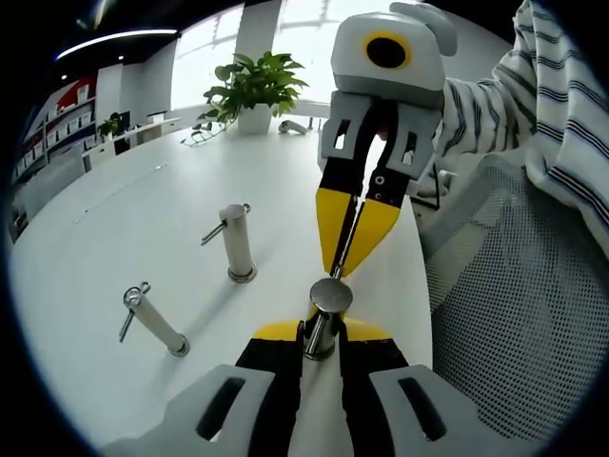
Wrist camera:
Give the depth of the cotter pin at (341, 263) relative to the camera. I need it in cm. Around 11.1 cm.
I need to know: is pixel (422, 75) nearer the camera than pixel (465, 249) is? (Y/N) Y.
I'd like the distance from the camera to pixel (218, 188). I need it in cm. Around 29.3 cm.
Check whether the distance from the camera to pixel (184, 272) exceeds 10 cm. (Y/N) Y.
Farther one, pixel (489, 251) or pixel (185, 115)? Pixel (185, 115).
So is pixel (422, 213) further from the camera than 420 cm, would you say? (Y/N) N.
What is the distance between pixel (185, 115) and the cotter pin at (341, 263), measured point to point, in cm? Around 388.1 cm.
